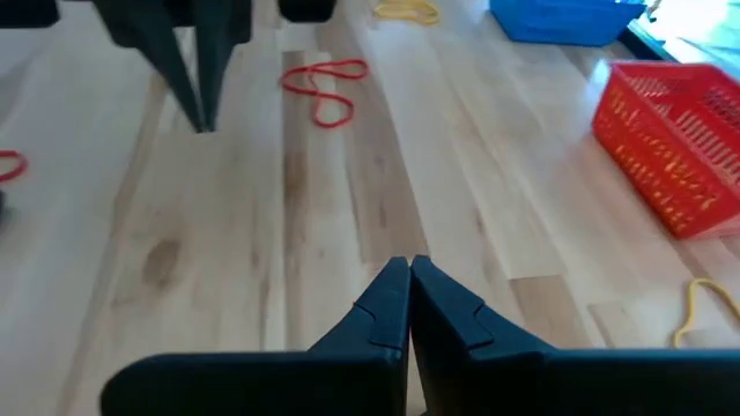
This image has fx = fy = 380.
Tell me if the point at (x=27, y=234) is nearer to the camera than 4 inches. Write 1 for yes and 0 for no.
0
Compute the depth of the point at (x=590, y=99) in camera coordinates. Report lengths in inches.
15
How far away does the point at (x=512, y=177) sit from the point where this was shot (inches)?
11
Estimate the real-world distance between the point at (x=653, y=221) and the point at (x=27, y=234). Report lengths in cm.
40
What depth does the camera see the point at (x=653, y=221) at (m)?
0.28
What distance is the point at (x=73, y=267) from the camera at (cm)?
20
